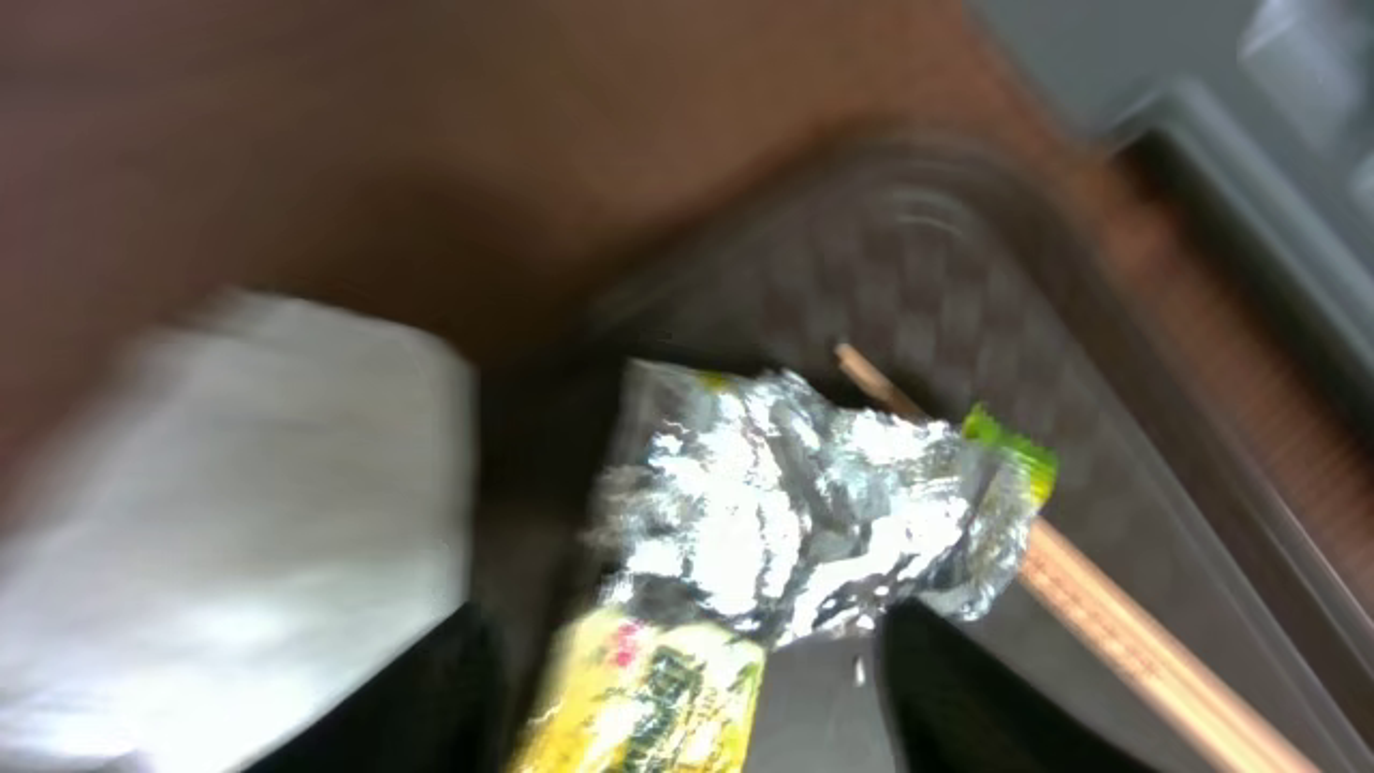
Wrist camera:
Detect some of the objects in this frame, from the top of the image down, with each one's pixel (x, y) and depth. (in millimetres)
1. gray plastic object: [1256, 112], 166 mm
2. black tray: [939, 263], 196 mm
3. crumpled clear plastic wrapper: [773, 514], 156 mm
4. wooden stick: [1173, 681], 182 mm

